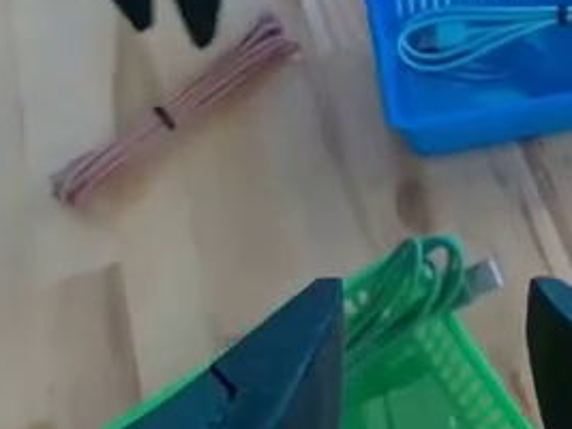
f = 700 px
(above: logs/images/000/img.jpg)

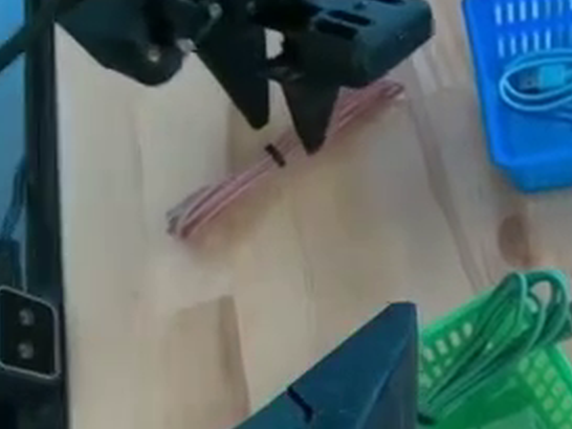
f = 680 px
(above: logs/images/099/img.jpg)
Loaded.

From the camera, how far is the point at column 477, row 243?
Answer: 14.2 in
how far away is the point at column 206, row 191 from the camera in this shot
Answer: 16.5 in
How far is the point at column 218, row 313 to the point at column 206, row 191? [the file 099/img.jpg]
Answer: 2.9 in
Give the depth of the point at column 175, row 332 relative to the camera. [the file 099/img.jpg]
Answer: 15.7 in
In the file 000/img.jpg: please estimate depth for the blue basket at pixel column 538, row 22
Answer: 13.7 in
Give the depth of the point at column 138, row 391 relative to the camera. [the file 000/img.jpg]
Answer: 14.2 in
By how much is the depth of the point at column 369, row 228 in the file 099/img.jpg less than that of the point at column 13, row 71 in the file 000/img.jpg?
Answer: 2.6 in
